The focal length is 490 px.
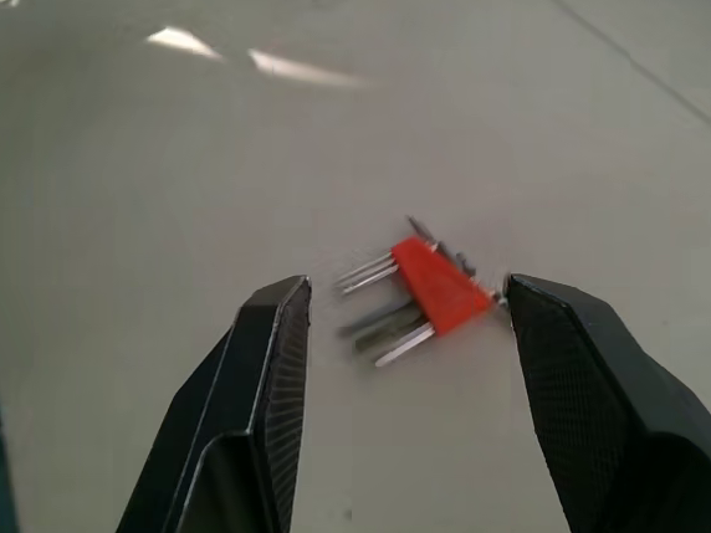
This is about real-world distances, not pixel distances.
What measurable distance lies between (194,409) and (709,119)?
0.34 metres

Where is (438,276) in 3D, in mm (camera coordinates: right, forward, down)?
(36, 214, 4)

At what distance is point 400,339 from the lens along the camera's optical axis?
7.97 inches

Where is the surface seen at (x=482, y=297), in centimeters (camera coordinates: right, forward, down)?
(5.4, 21.1, 1.3)

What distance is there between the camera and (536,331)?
3.45 inches

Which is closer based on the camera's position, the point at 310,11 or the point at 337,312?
the point at 337,312

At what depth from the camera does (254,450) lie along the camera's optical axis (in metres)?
0.06

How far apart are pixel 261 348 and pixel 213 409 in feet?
0.04

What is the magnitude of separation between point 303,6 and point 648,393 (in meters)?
0.36

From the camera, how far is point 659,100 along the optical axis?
29.8cm

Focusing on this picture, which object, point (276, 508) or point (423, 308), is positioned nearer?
point (276, 508)

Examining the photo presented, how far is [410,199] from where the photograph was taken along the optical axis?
0.24m

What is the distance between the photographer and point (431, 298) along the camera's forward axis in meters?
0.21

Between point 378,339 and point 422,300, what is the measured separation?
2.6cm

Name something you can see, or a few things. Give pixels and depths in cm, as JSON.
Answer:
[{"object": "holder", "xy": [443, 291], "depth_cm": 21.1}]

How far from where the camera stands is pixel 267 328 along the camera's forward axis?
2.88 inches

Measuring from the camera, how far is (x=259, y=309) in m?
0.08
